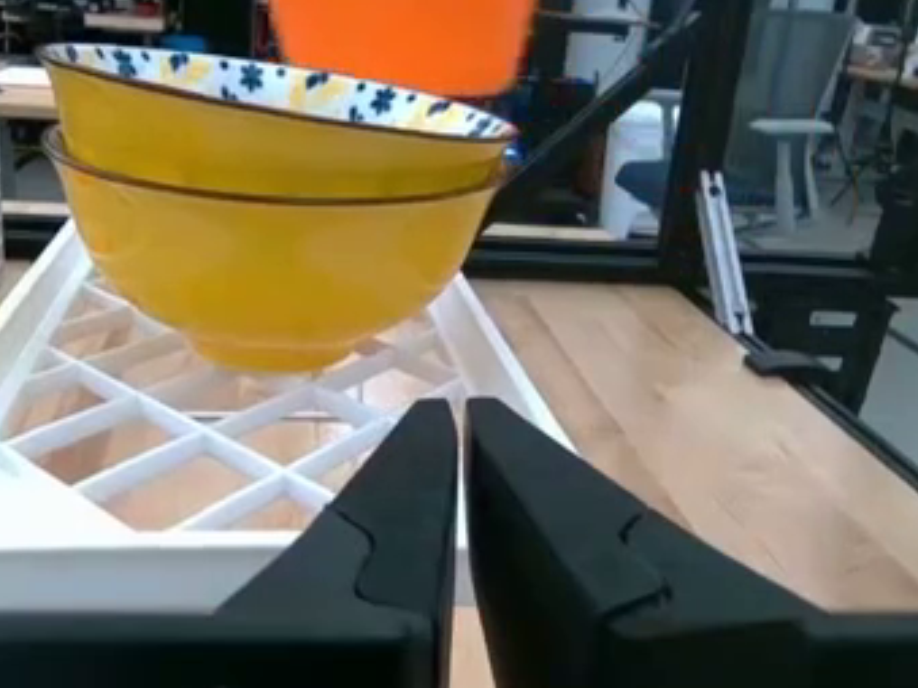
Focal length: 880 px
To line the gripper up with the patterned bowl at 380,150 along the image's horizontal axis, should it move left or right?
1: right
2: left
2
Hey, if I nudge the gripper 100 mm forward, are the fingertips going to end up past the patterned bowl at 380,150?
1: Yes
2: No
1
